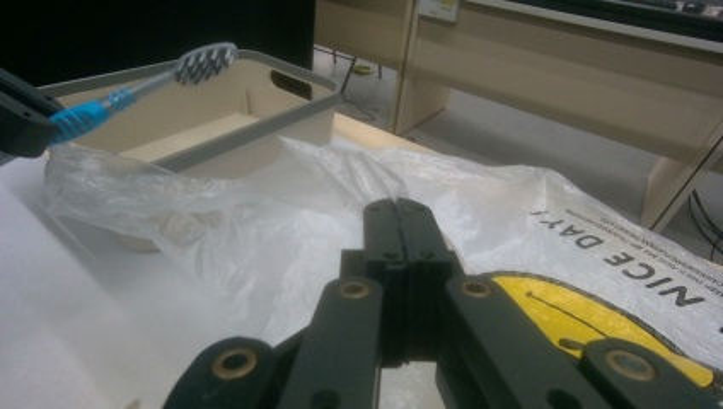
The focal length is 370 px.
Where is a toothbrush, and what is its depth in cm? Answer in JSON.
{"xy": [203, 62], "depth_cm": 17.6}
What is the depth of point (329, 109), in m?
0.41
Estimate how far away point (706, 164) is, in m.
1.25
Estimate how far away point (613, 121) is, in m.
1.35
